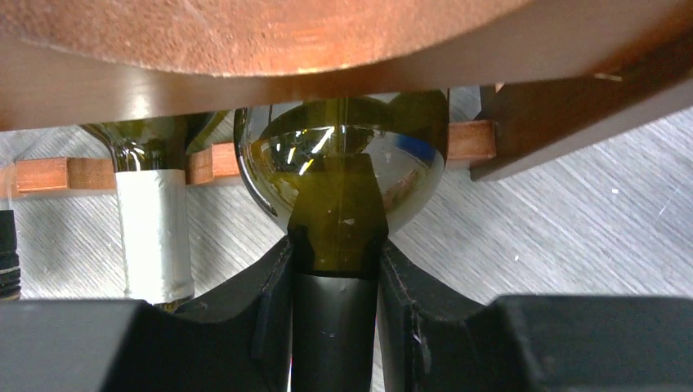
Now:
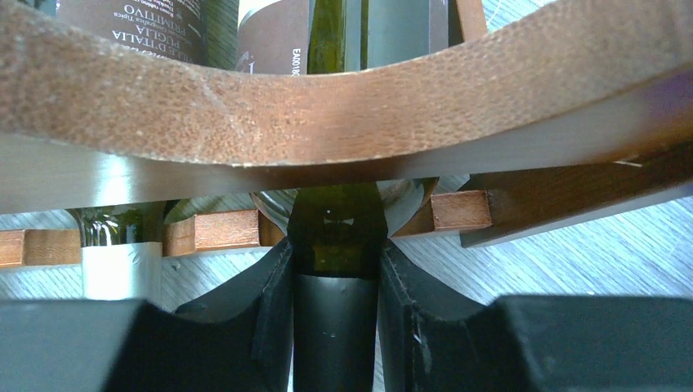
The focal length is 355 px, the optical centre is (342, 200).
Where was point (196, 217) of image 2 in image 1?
[213, 147]
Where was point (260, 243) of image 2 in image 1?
hidden
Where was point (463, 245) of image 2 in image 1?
[473, 177]
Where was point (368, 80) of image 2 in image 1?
out of view
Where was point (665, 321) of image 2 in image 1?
on the gripper
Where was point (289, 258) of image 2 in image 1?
on the gripper
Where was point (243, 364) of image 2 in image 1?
on the gripper
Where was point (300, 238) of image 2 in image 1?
on the gripper
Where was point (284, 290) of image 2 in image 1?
on the gripper
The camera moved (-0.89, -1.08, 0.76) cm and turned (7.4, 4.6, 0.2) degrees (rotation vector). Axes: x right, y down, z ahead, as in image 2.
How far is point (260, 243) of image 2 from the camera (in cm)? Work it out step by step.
Match in image 1: hidden, so can't triangulate
Depth by eye ≈ 13.9 cm
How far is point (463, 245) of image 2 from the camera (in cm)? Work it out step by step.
Match in image 1: (473, 177)
Lens distortion: small
With the camera's turn undone = (473, 177) rotated by (-7.4, -4.6, -0.2) degrees = (441, 223)
Parallax in x = 441 - 463 = -22 px
Pixels from centre = 441 - 342 = 99 px
Depth = (focal length * move right - pixels from centre * move ahead) / parallax = (355 * (-0.89) - 99 * 0.76) / (-22) = (-315.95 - 75.24) / (-22) = -391.19 / (-22) = 17.8 cm
